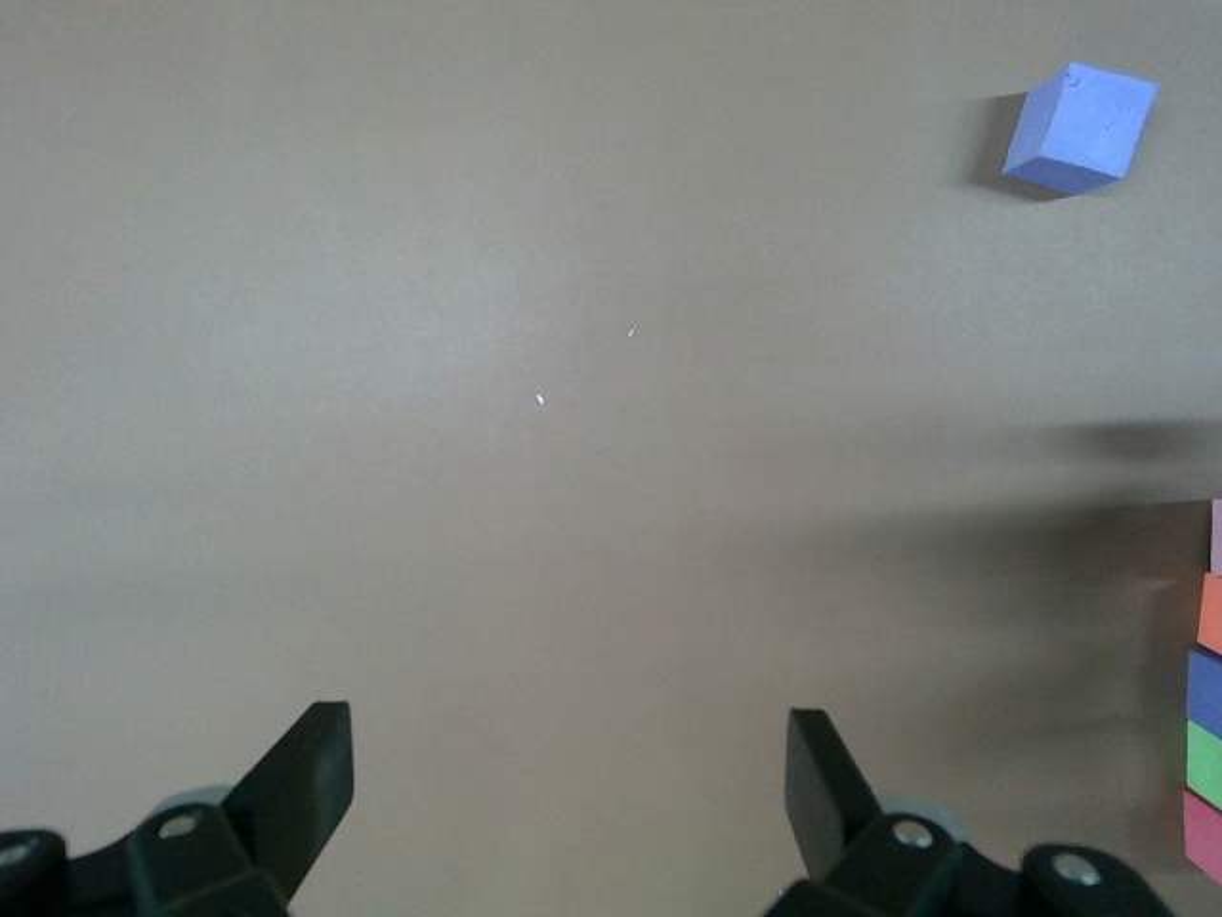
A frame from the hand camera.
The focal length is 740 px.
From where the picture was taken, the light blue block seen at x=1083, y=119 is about 19.4 in away.
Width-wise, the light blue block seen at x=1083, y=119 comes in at 3.1 in.
